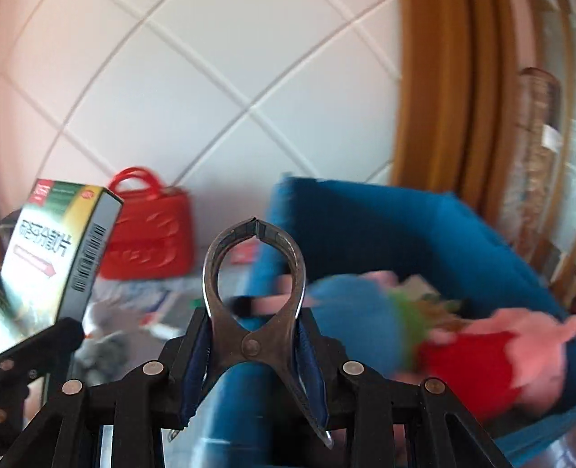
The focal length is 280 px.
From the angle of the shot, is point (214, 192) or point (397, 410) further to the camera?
point (214, 192)

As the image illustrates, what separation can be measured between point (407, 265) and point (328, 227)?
23.3 cm

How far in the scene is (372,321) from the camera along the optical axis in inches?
7.42

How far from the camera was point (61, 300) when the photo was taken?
0.106 metres

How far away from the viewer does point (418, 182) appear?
77.2cm

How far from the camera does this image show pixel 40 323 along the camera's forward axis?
9.9 cm

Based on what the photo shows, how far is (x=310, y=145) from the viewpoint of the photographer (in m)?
0.785

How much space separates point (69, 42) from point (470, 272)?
1173 millimetres

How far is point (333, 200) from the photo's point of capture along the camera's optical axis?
0.609 m

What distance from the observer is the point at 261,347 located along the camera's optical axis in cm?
10.3

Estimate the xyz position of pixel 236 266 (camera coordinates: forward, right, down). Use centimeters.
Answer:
(78.3, -14.8, 9.4)

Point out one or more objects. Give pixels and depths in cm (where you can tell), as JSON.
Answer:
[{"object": "soft toy", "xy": [485, 340]}, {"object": "blue bin", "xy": [462, 231], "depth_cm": 48.7}, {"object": "metal clamp", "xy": [255, 290]}]

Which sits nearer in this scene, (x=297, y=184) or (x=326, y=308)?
(x=326, y=308)

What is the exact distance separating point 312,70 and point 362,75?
0.156 m

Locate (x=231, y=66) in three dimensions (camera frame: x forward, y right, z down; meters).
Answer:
(0.644, -0.138, -0.456)

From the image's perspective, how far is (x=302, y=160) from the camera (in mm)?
802

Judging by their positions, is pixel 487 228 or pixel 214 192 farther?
pixel 214 192

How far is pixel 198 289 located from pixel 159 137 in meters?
0.442
